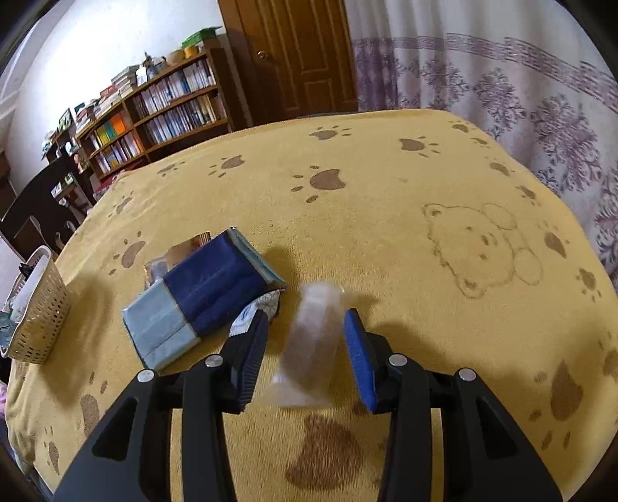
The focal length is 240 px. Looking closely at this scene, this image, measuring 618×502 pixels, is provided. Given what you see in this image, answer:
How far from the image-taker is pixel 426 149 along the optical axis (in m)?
0.261

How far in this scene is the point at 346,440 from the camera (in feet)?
0.305

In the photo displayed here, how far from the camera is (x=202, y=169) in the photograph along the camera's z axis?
0.335m

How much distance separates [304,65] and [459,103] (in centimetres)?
124.1

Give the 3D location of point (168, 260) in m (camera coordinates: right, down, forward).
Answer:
(-0.117, 0.005, 0.176)

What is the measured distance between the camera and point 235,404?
6.4cm

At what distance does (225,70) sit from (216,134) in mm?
508

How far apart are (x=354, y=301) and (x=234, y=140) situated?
0.383 m

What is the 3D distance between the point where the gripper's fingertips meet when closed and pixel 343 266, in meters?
0.053

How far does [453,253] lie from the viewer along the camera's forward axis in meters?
0.155

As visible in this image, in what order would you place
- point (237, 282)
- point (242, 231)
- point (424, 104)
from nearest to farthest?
point (237, 282), point (242, 231), point (424, 104)

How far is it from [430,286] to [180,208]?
0.935 ft

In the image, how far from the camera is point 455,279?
140 mm

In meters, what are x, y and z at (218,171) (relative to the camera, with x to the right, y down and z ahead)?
(-0.130, -0.120, 0.315)

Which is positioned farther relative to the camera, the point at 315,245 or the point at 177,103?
the point at 177,103

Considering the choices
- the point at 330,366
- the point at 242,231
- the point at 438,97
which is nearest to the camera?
the point at 330,366

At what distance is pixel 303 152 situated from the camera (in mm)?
301

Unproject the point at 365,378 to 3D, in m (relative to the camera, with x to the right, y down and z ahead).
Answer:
(0.020, 0.043, 0.073)

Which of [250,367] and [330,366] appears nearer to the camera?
[250,367]

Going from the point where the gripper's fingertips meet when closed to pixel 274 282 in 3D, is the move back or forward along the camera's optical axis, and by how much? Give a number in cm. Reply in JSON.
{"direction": "forward", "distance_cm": 2.6}

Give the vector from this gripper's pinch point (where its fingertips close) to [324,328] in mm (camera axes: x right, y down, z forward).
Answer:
(9, 8, 8)

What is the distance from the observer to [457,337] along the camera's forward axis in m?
0.115

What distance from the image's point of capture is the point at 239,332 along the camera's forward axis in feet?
0.421

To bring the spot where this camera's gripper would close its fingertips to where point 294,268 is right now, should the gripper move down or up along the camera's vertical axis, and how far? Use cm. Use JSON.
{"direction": "up", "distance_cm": 2.6}

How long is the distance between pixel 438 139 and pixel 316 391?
34.6 cm

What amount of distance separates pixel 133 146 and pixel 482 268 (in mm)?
2273

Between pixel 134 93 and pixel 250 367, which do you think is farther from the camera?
pixel 134 93
